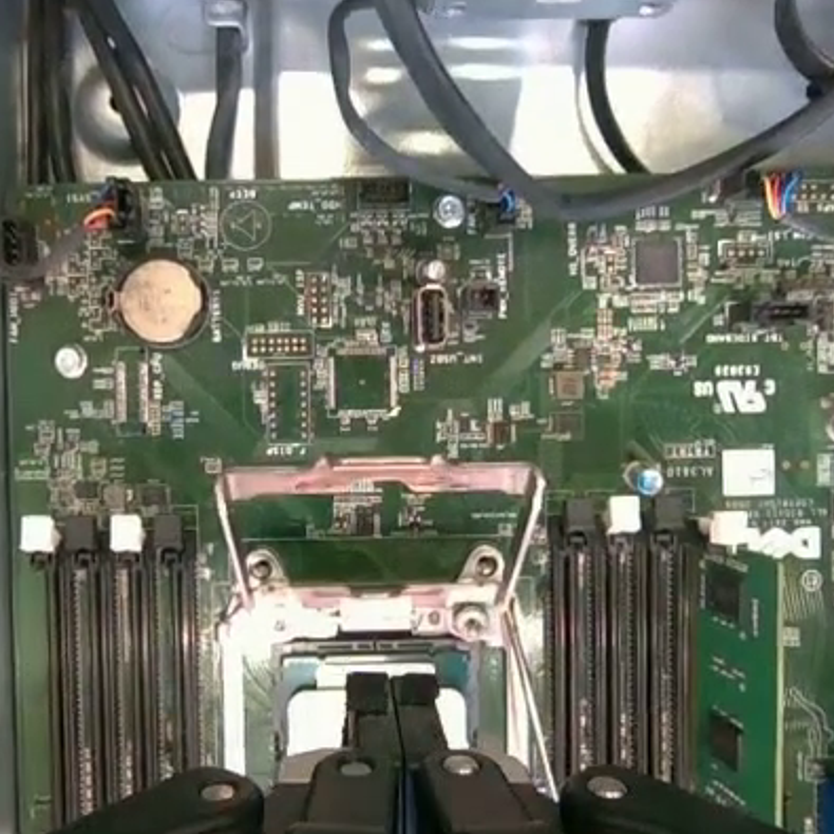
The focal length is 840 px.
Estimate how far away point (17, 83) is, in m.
0.22
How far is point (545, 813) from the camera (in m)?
0.10
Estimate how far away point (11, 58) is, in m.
0.22
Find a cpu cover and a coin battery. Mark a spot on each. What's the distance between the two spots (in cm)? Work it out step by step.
Cpu cover: at (383, 482), depth ≈ 20.8 cm
Coin battery: at (157, 302), depth ≈ 20.2 cm
Gap across the image ≈ 7.0 cm
Depth gap = 20.8 - 20.2 = 0.6 cm
Distance = √(gap across the image² + depth gap²) = √(7.0² + 0.6²) = 7.0 cm
